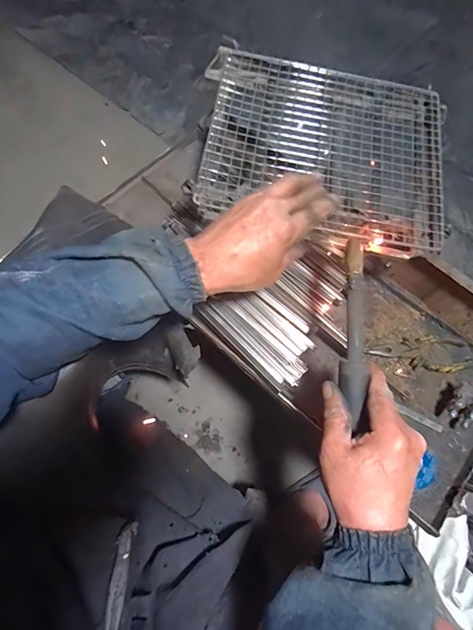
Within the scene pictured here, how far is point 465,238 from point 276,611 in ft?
3.486

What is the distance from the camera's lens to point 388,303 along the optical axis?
53.4 cm

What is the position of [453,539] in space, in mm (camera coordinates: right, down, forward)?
(318, 328, 521)

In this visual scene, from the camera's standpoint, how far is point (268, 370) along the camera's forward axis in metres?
0.445

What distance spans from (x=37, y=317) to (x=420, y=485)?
0.468 m

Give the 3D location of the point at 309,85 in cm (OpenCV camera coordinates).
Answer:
(9.7, -30.4, 47.2)

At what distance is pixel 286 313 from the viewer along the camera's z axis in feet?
1.520

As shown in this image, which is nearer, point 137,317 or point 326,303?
point 137,317

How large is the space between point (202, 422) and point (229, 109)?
633 mm

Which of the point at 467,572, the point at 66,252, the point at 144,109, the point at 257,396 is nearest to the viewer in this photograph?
the point at 66,252

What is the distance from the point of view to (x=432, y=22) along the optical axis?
1323 millimetres

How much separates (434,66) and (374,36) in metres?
0.246

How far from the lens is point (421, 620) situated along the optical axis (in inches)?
10.34

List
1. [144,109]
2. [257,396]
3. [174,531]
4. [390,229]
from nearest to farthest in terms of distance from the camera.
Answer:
1. [390,229]
2. [174,531]
3. [257,396]
4. [144,109]

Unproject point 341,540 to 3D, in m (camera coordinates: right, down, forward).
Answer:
(0.084, 0.181, 0.285)

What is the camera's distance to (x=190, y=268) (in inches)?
12.42

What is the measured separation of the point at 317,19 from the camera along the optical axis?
1252 millimetres

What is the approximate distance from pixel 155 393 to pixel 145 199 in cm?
46.0

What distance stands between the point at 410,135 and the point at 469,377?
33.3 cm

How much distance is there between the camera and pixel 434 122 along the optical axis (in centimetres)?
46.4

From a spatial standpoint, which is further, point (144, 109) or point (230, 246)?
point (144, 109)

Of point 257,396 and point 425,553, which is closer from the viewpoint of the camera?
point 425,553

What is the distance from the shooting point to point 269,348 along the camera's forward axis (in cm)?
45.1
